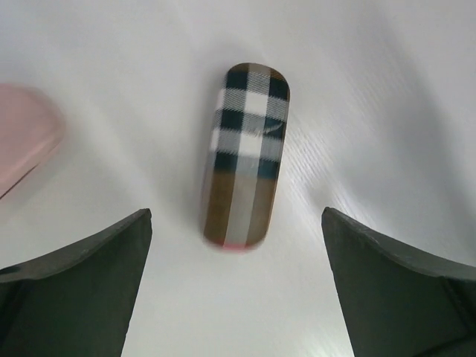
| gripper tip distance to the pink case @ column 23, row 141 | 19.8 cm |
